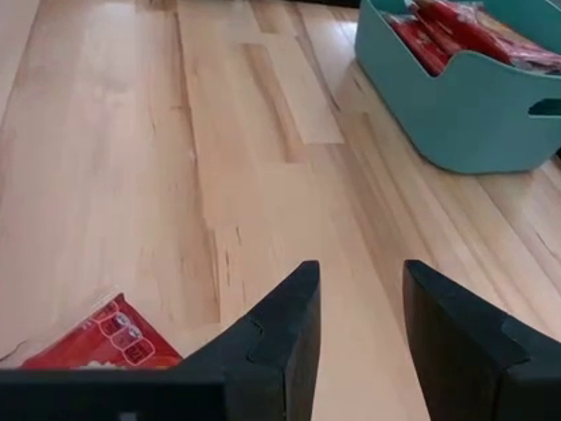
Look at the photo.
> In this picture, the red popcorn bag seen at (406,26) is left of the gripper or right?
right
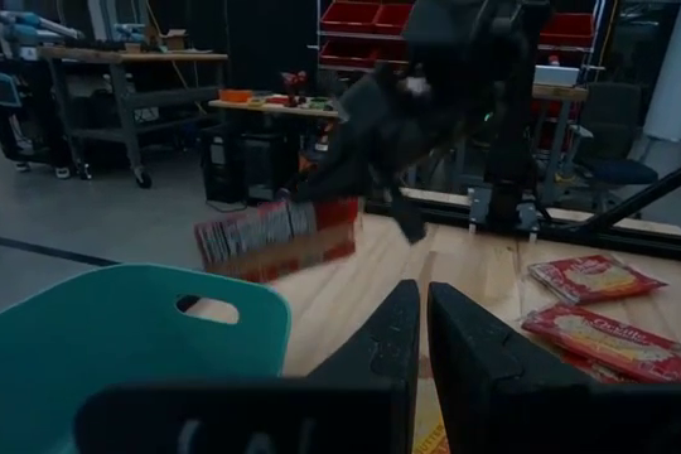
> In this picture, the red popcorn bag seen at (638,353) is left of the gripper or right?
right
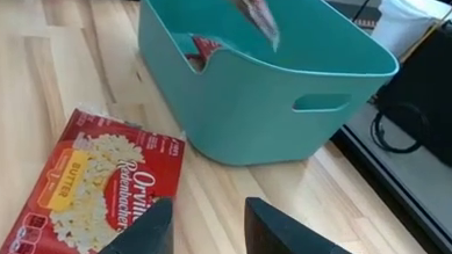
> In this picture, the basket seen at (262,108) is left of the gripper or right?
right
